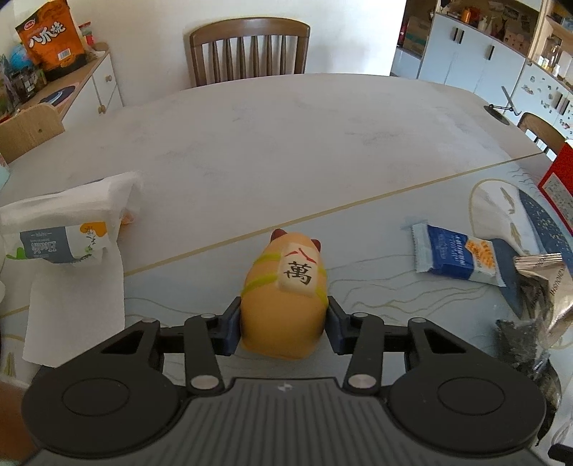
Input: Suppose wrapping paper unrolled sideways across the frame reached the yellow toy first and the blueberry snack packet at [446, 253] second. Which edge, right or left, did it start at?
Output: left
Input: In a mirror-image copy of the picture, is the yellow toy farther right than the blueberry snack packet at [446, 253]?
Output: yes
Input: Flicking between left and right images of a stereo camera here, which would appear to jump less: the blueberry snack packet at [446, 253] or the yellow toy?
Output: the blueberry snack packet
